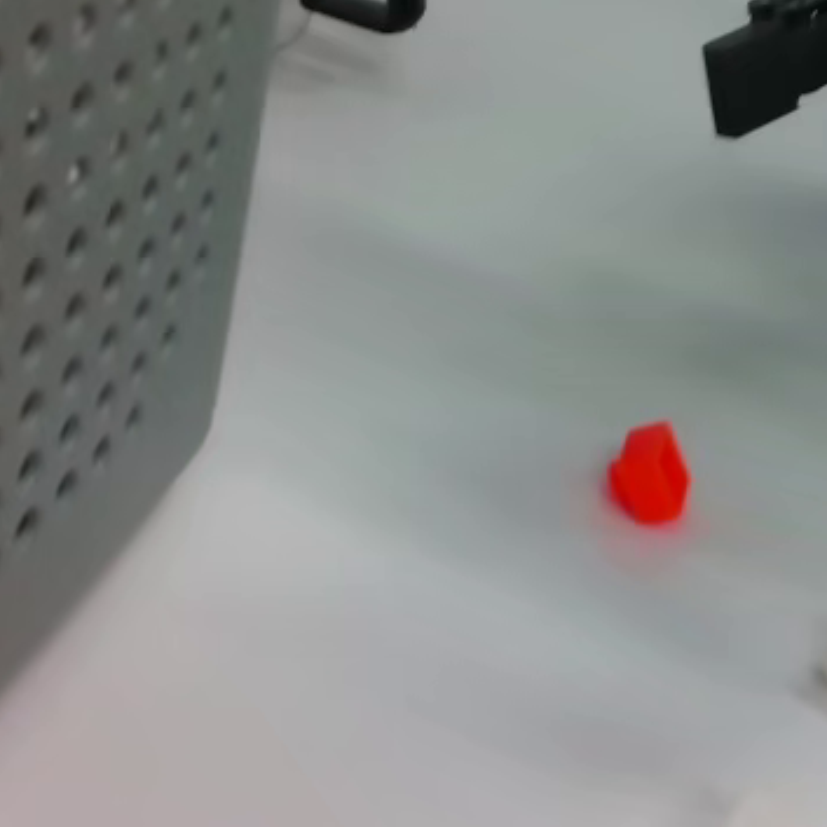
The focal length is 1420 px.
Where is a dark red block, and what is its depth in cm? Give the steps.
Pixel: (650, 476)
Edge pixels: (631, 433), (667, 522)
Size in pixels = √((667 − 631)² + (522 − 433)²) = 96 px
Actual size ≈ 2.0 cm
Distance = focal length × actual size ÷ size in pixels = 1420 × 2.0 ÷ 96 = 29.6 cm
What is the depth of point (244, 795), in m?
0.223
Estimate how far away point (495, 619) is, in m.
0.269
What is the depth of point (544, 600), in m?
0.276
